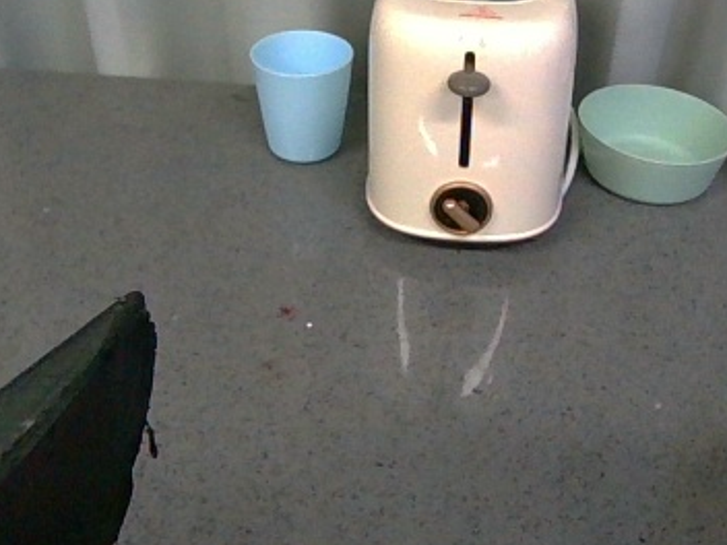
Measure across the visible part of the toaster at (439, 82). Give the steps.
Physical size ≈ 12.3 cm
Opposite edges: (368, 81), (572, 84)
Size in the image = sqrt((572 - 368)^2 + (84 - 81)^2) = 204 px
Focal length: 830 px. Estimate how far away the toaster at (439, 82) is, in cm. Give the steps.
Depth = focal length * physical size / size in the image = 830 * 12.3 / 204 = 50.0 cm
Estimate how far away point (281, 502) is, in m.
0.387
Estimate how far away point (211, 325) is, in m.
0.488
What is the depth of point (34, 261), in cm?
53.5
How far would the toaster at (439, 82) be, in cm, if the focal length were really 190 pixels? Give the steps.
Depth = focal length * physical size / size in the image = 190 * 12.3 / 204 = 11.5 cm
